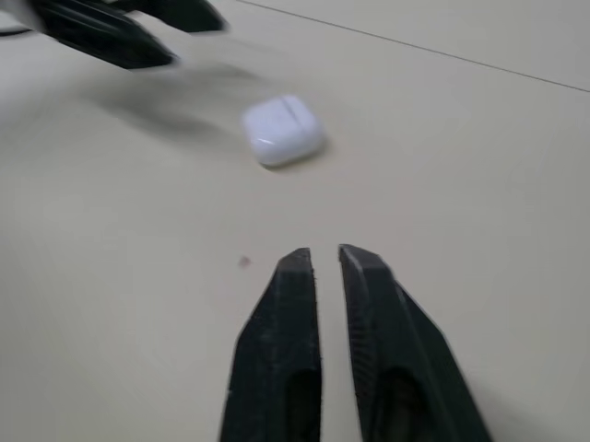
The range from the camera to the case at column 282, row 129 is 212 mm.
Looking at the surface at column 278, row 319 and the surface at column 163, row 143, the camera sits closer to the surface at column 278, row 319.
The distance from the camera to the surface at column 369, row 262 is 82 mm.
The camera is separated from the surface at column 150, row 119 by 255 mm.
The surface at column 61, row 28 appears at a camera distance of 200 mm.
